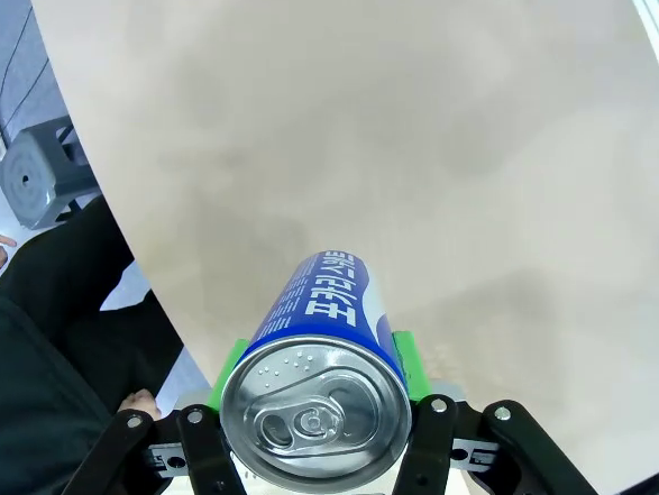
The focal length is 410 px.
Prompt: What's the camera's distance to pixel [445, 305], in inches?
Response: 15.1 inches.

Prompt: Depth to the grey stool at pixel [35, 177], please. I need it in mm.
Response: 957 millimeters.

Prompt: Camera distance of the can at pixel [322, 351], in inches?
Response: 4.0 inches.

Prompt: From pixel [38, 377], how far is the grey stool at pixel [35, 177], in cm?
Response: 76.6 centimeters.

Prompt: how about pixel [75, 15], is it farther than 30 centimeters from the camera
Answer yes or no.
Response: Yes.

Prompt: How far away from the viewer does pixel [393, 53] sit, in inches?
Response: 12.8 inches.

